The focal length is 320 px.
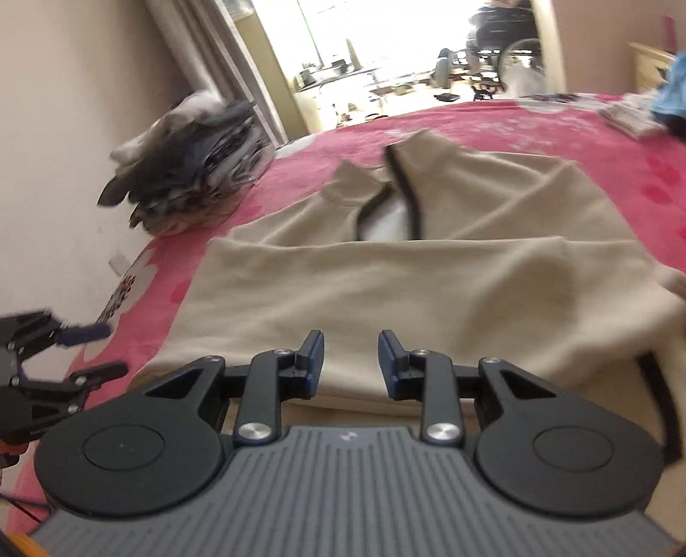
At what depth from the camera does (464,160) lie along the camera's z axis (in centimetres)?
33.7

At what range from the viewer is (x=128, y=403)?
59mm

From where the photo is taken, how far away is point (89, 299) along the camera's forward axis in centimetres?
99.6

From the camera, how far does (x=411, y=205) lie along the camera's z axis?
0.33 metres

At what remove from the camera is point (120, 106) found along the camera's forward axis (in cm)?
110.1

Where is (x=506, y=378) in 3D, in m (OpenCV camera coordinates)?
(0.045, 0.031, 0.081)

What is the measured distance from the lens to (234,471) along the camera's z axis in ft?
0.15

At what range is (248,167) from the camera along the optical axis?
570 millimetres

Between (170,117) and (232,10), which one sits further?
(232,10)

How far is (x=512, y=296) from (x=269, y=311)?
202 millimetres

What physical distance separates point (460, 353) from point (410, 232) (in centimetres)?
15.6

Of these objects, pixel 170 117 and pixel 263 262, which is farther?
pixel 170 117

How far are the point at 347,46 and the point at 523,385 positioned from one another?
236.9 cm

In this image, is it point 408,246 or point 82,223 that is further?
point 82,223

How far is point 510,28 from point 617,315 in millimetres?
1968

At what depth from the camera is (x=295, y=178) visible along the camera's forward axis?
556 millimetres

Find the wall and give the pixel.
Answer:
(64, 157)

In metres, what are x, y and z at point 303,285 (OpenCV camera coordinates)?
(-0.042, 0.014, 0.296)
